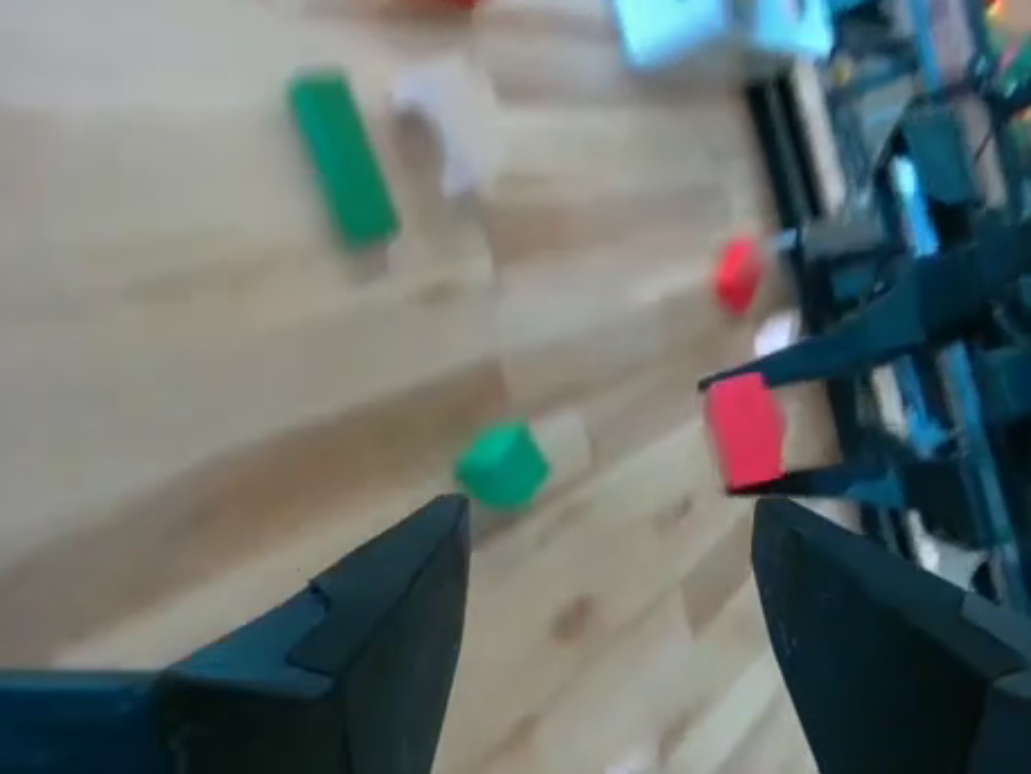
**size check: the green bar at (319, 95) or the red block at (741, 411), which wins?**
the green bar

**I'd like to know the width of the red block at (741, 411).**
23 millimetres

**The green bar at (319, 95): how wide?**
26 millimetres

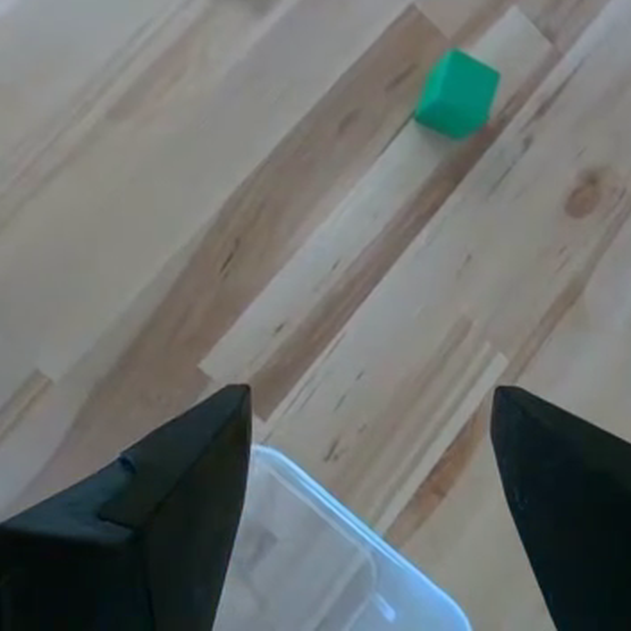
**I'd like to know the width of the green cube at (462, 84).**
37 millimetres

